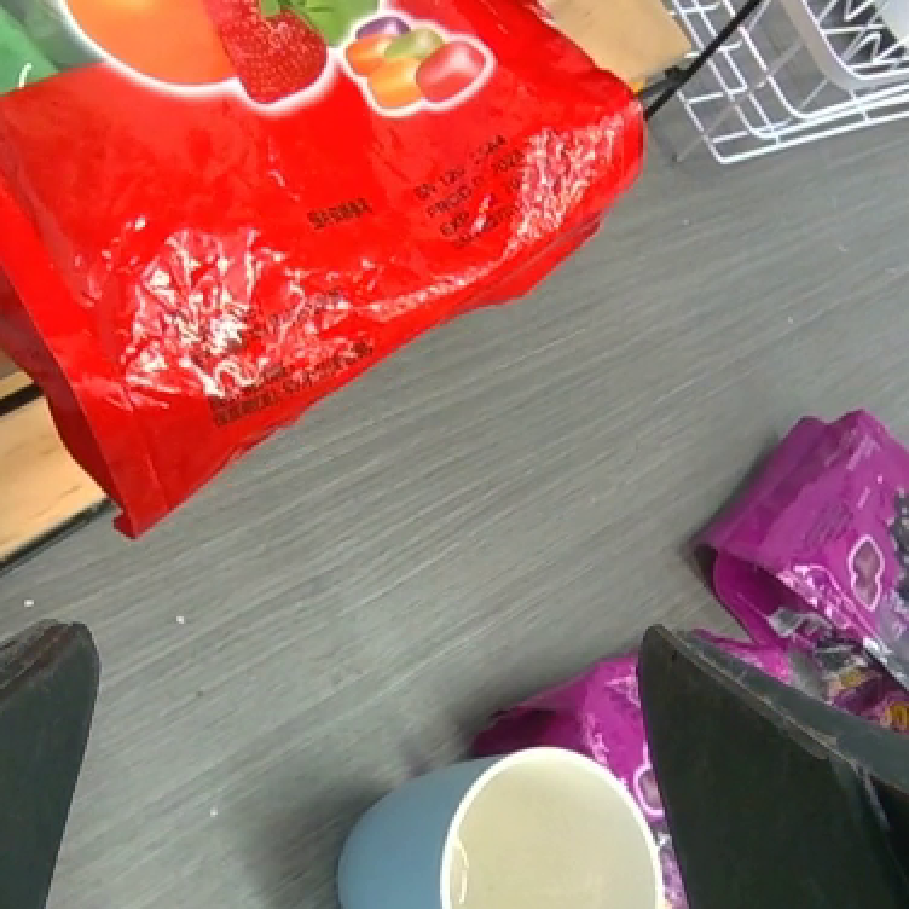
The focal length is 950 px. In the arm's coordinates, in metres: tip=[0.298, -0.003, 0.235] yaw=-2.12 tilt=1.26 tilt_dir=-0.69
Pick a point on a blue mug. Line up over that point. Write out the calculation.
Blue mug: pixel (496, 878)
Spot straight below the gripper: (118, 776)
Error right in the image ≈ 0.135 m
Error up in the image ≈ -0.035 m
Image right, in the arm's axes = (cos(yaw), sin(yaw)) = (cos(-2.12), sin(-2.12)) = (-0.522, -0.853)
Image up, in the arm's axes = (-sin(yaw), cos(yaw)) = (0.853, -0.522)
Move = error right × image right + error up × image up = 0.135 × (-0.522, -0.853) + (-0.035) × (0.853, -0.522) = (-0.100, -0.097) m
Target = tip + move = (0.298, -0.003) + (-0.100, -0.097) = (0.198, -0.100) m
Length of the move = √((-0.100)² + (-0.097)²) = 0.139 m
Lined up before the move (within 0.02 m)? 0.139 ≥ 0.02, so no
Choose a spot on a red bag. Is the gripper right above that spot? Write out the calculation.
Red bag: pixel (197, 257)
Spot straight below the gripper: (118, 776)
Error right in the image ≈ -0.031 m (measured parallel to the ground, though from here the point appears right of the landing spot)
Error up in the image ≈ 0.062 m
Image right, in the arm's axes = (cos(yaw), sin(yaw)) = (cos(-2.12), sin(-2.12)) = (-0.522, -0.853)
Image up, in the arm's axes = (-sin(yaw), cos(yaw)) = (0.853, -0.522)
Move = error right × image right + error up × image up = -0.031 × (-0.522, -0.853) + 0.062 × (0.853, -0.522) = (0.069, -0.006) m
Target = tip + move = (0.298, -0.003) + (0.069, -0.006) = (0.367, -0.009) m
Length of the move = √(0.069² + (-0.006)²) = 0.069 m
Lined up (within 0.02 m)? 0.069 ≥ 0.02, so no
